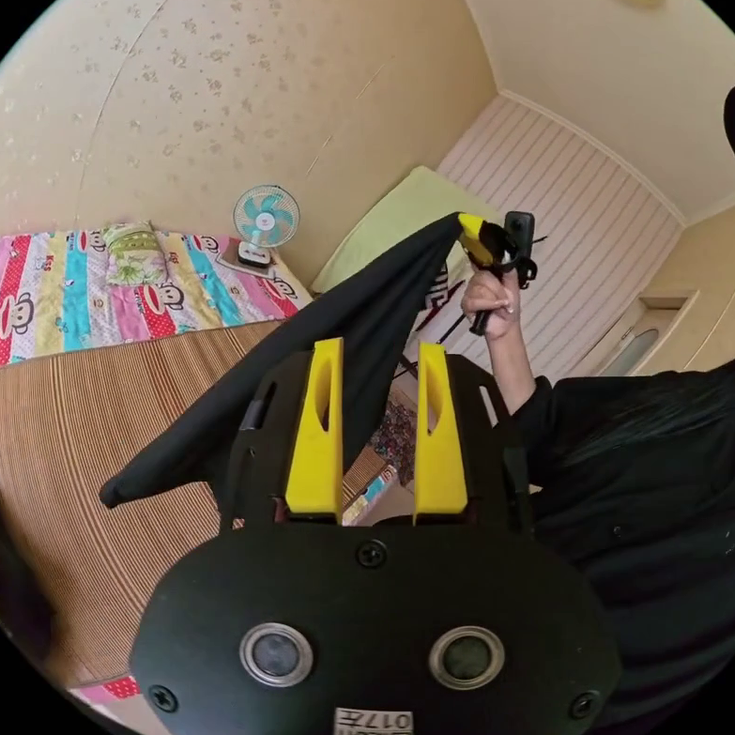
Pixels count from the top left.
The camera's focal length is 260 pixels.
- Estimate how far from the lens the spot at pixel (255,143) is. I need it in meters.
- It's about 1.022m away.
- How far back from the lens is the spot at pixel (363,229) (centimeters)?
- Roughly 210.6cm from the viewpoint.
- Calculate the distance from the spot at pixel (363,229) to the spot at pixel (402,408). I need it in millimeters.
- Close to 1676mm.
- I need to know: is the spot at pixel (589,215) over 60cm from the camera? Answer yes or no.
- yes
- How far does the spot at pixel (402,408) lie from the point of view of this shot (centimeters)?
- 117.5cm.
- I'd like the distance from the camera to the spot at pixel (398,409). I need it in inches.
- Approximately 45.7in.
